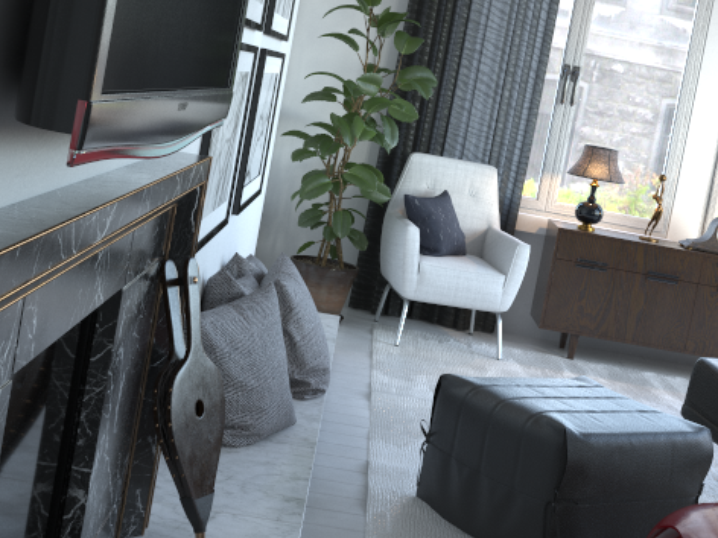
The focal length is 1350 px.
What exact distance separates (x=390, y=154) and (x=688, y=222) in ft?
5.05

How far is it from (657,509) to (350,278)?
2.80 metres

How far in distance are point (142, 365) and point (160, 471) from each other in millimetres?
633

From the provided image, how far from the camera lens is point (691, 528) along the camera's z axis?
300 centimetres

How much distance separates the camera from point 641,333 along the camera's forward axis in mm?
6238

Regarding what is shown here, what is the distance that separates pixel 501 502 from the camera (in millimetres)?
3452

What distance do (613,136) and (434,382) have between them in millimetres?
1971

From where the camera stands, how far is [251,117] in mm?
4168

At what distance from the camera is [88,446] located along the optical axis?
2.26 meters

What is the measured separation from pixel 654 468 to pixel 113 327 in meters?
1.74

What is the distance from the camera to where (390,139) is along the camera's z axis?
593cm

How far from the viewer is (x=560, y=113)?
6.58m

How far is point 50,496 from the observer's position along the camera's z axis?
220 centimetres

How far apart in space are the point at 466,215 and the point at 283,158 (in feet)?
3.15

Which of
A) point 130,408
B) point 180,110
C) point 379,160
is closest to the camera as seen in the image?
point 180,110

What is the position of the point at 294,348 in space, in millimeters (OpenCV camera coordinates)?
(-189, 236, 4063)

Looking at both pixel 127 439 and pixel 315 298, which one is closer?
pixel 127 439

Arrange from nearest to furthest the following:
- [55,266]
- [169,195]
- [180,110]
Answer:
[55,266] < [180,110] < [169,195]

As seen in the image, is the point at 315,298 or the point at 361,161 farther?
the point at 361,161

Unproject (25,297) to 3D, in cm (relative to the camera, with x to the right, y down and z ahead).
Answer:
(-37, 3, 156)

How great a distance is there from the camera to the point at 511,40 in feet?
20.9

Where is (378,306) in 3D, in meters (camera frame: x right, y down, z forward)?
(0.10, 0.18, 6.56)

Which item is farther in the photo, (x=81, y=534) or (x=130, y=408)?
(x=130, y=408)
